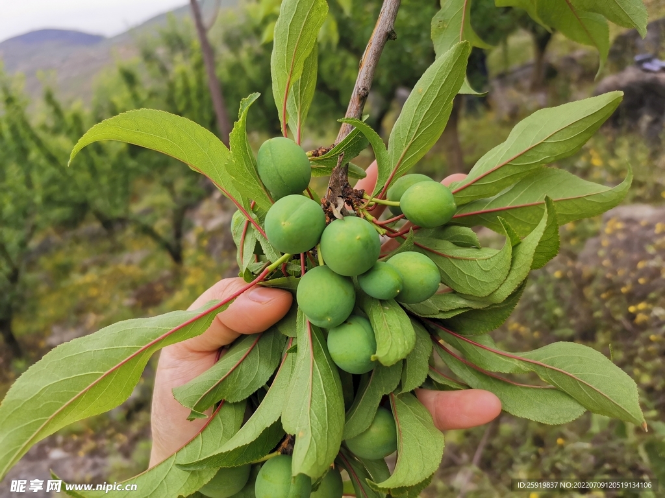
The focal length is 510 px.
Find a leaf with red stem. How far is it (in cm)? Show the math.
Location: (572, 374)
Edges: (430, 322), (638, 399)
Size in the image = sqrt((638 - 430)**2 + (399 - 322)**2) = 222 px
Physical size ~ 10.5 cm
Distance = focal length * physical size / size in the image = 510 * 10.5 / 222 = 24.1 cm
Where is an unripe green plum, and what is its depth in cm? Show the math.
Location: (283, 166)
Edges: (271, 138), (295, 193)
Size in the image = sqrt((295 - 271)**2 + (193 - 138)**2) = 60 px
Physical size ~ 2.5 cm
Distance = focal length * physical size / size in the image = 510 * 2.5 / 60 = 21.2 cm
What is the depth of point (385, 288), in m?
0.21
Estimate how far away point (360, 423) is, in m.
0.24
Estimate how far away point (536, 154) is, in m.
0.24
